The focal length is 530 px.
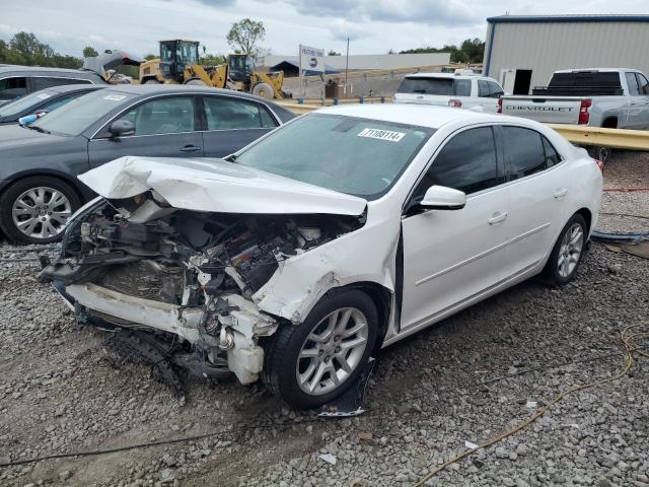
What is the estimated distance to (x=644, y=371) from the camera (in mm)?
3635

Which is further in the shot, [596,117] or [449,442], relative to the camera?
[596,117]

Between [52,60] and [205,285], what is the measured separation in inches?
2662

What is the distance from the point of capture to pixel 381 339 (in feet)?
10.9

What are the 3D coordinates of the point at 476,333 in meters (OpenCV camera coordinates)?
(1.17, 0.69, 4.12)

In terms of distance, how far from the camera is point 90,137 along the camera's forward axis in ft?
19.1

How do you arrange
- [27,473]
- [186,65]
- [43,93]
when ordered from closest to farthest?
[27,473] < [43,93] < [186,65]

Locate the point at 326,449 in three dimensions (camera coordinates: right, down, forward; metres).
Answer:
(0.01, 1.10, 2.84)

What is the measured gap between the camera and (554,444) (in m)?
2.93

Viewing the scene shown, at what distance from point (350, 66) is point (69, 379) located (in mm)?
62435

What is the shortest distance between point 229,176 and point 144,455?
1579 millimetres

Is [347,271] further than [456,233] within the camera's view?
No

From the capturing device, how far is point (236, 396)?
3.22 m

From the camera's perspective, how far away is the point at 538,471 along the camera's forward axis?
2.74m

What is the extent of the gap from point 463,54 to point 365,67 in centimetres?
1164

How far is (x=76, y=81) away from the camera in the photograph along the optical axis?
1054 centimetres

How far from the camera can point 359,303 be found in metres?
3.04

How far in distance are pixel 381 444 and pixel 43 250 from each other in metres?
4.06

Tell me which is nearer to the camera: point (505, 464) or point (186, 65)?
point (505, 464)

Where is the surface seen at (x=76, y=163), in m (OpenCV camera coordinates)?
(-2.64, -0.85, 5.69)

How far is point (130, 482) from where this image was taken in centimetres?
259

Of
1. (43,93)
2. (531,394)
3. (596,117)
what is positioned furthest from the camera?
(596,117)

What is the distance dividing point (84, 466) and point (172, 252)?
1174 millimetres
